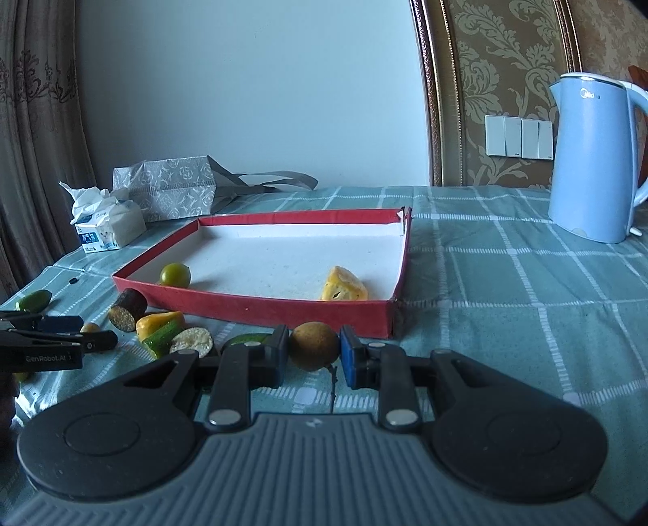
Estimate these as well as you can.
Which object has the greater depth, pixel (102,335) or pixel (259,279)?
The farther one is pixel (259,279).
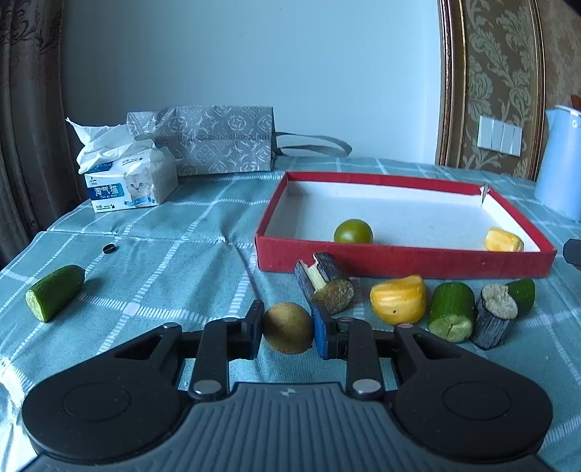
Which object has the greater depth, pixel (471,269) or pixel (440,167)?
The farther one is pixel (440,167).
